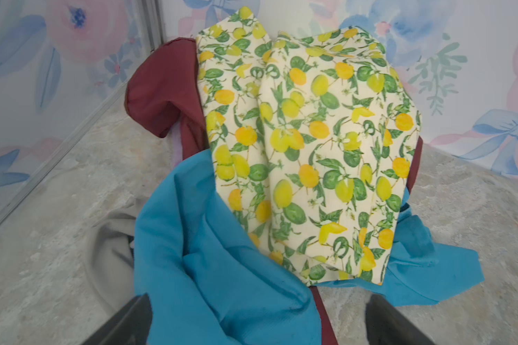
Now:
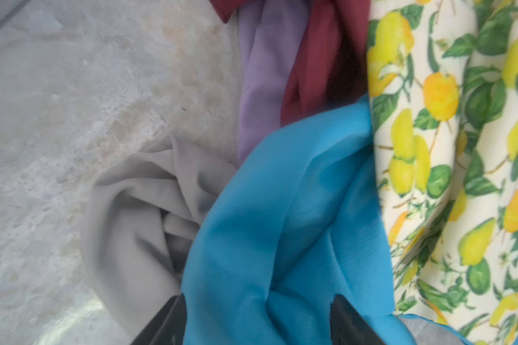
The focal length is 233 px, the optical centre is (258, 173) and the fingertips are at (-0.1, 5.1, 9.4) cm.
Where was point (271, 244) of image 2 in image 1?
[174, 227]
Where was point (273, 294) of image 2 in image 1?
[185, 256]
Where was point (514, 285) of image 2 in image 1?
[330, 217]
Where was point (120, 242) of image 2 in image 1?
[104, 254]
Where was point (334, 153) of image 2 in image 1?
[198, 173]
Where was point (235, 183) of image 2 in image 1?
[149, 201]
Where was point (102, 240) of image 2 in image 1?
[93, 256]
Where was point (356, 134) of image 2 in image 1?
[203, 161]
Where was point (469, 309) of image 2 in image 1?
[297, 234]
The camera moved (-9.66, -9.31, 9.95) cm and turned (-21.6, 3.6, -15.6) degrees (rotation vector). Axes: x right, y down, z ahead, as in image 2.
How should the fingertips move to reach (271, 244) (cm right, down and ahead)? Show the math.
Same point in image 1: (174, 227)
Lens distortion: small
Without the rotation = (174, 227) rotated by (21.6, -3.6, 15.6) degrees = (157, 112)
Parallax in y = 112 - 244 = -132 px
Pixels from centre = 112 - 173 = -61 px
Depth = (focal length × move down - pixels from centre × move ahead) / parallax = (233 × (-9.31) - (-61) × 9.95) / (-132) = (-2169.23 - (-606.95)) / (-132) = -1562.28 / (-132) = 11.8 cm
Right of the camera ≈ 0.7 cm
Down from the camera ≈ 3.4 cm
Offset = (right, down, depth) - fingertips = (0.7, 3.4, 11.8) - (-0.1, 5.1, 9.4) = (0.8, -1.7, 2.4) cm
Between the fingers? no
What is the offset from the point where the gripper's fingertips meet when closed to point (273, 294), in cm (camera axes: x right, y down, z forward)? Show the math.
Same point in image 1: (185, 256)
Lens distortion: small
Without the rotation = (185, 256) rotated by (21.6, -3.6, 15.6) degrees = (165, 143)
Parallax in y = 143 - 294 = -151 px
Pixels from centre = 143 - 173 = -30 px
Depth = (focal length × move down - pixels from centre × move ahead) / parallax = (233 × (-9.31) - (-30) × 9.95) / (-151) = (-2169.23 - (-298.5)) / (-151) = -1870.73 / (-151) = 12.4 cm
Right of the camera ≈ 0.8 cm
Down from the camera ≈ 6.0 cm
Offset = (right, down, depth) - fingertips = (0.8, 6.0, 12.4) - (-0.1, 5.1, 9.4) = (0.9, 0.9, 3.0) cm
Between the fingers? no
